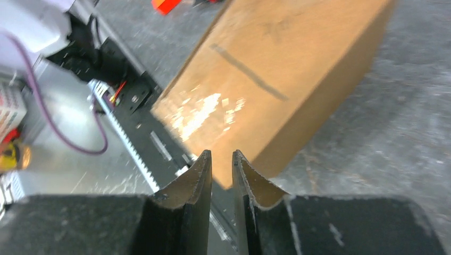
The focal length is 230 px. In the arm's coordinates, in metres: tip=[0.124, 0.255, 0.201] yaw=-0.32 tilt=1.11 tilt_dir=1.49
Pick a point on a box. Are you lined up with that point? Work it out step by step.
Box: at (277, 64)
Going straight down, the gripper lands at: (283, 161)
Offset right in the picture ≈ 0.032 m, after correcting for the viewing angle (in raw pixels, the point is left of the landing spot)
Offset up in the picture ≈ 0.071 m
Picture right, in the arm's axes = (cos(yaw), sin(yaw)) = (cos(-0.32), sin(-0.32)) = (0.949, -0.315)
Picture up, in the arm's axes = (-sin(yaw), cos(yaw)) = (0.315, 0.949)
Move = offset right * picture right + offset up * picture up = 0.032 * (0.949, -0.315) + 0.071 * (0.315, 0.949) = (0.053, 0.057) m
New position = tip + move = (0.124, 0.255) + (0.053, 0.057) = (0.177, 0.312) m
Length of the move = sqrt(0.053^2 + 0.057^2) = 0.078 m
Lined up (within 0.02 m)? 0.078 >= 0.02, so no
